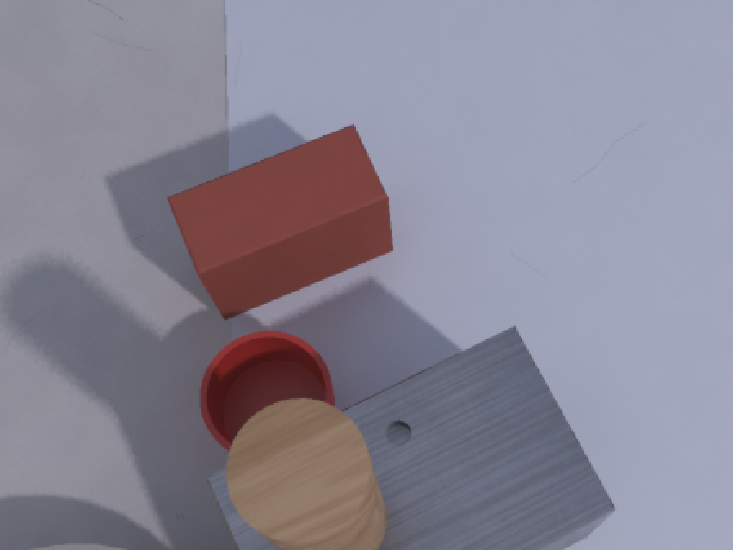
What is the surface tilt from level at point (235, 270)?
approx. 90 degrees

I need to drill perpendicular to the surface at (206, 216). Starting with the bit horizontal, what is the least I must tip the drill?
approx. 90 degrees

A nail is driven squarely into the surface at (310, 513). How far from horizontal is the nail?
approx. 90 degrees

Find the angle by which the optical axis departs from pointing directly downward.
approx. 20 degrees

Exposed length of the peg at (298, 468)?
approx. 7 cm

